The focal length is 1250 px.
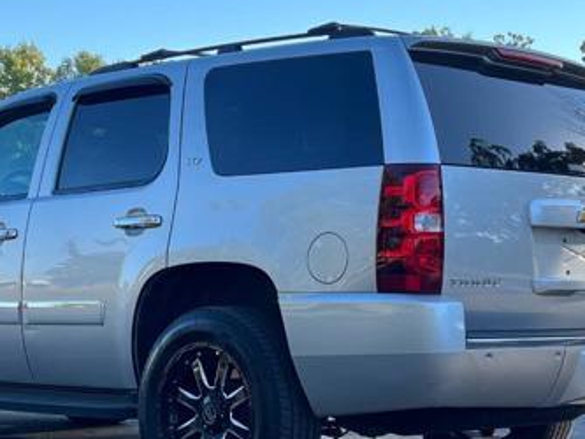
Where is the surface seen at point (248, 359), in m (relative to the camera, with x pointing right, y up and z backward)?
(-0.18, -0.56, -5.02)

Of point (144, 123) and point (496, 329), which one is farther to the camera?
point (144, 123)

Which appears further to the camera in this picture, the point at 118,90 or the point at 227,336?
the point at 118,90

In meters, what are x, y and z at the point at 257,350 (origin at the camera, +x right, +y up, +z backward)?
(-0.14, -0.52, -5.03)

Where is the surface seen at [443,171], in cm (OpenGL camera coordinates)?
(59, 19, -486)

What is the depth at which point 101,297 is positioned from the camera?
570 cm

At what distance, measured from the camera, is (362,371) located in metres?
4.82

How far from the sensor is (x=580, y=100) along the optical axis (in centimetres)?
577

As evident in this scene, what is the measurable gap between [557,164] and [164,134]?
1.77 meters

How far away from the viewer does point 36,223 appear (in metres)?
6.08

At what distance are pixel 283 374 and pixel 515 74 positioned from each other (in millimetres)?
1696

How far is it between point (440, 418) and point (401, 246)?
0.73 m

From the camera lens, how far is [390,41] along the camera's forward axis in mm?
5169

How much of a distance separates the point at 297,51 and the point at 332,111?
0.40 meters

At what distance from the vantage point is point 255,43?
5651 millimetres

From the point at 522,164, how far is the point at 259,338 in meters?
1.30

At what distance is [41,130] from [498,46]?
2428 millimetres

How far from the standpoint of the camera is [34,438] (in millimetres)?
7825

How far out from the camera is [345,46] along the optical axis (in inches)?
208

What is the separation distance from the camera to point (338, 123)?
5131 millimetres
